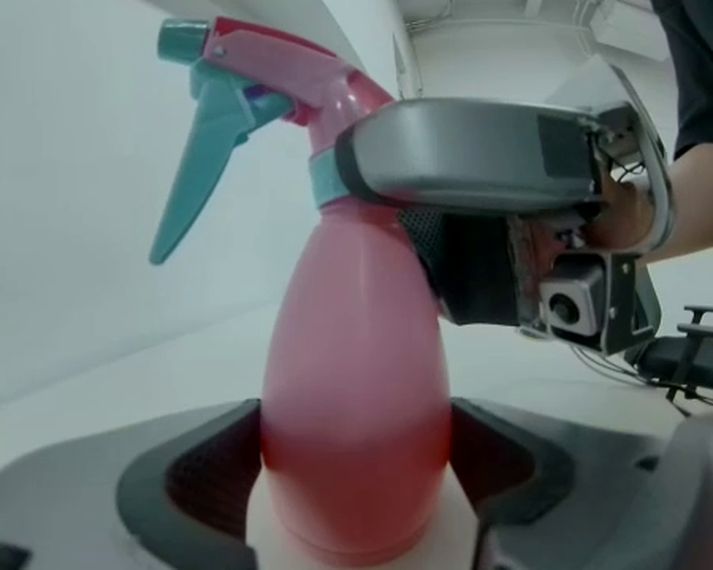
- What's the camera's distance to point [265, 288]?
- Approximately 0.53 meters.
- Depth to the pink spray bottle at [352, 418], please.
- I'd estimate 0.07 meters.
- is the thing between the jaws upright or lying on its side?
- it's standing upright.
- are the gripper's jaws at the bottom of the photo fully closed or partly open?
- partly open
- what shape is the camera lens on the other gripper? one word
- round
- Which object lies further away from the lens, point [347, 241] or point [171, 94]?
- It would be point [171, 94].
